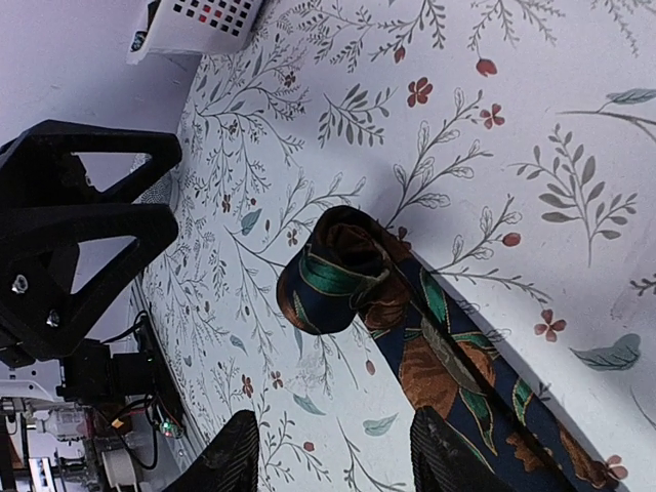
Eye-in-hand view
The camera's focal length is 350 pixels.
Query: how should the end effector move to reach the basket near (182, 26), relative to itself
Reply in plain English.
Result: 0.13 m to the left, 0.16 m up and 0.25 m forward to reach the basket near (182, 26).
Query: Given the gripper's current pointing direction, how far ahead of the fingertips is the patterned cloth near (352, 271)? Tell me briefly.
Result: Still 0.06 m.
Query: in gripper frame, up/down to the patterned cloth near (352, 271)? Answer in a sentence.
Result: Offset is 0.02 m up.
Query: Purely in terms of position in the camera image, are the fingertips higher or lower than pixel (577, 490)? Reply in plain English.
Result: The fingertips are higher in the camera image.
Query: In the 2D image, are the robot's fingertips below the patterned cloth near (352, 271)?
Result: Yes.
